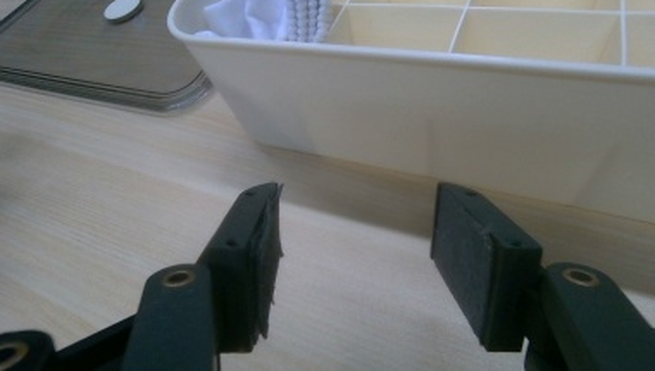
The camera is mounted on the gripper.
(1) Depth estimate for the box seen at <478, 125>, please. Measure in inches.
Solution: 5.4 inches.
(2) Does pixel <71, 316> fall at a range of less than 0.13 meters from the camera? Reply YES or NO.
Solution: NO.
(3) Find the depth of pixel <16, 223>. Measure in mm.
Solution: It's 236 millimeters away.
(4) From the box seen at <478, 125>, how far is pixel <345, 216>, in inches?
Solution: 2.9 inches
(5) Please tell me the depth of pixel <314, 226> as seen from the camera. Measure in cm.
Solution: Pixel <314, 226> sits about 18.0 centimeters away.
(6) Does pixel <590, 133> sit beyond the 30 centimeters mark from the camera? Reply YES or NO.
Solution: NO.
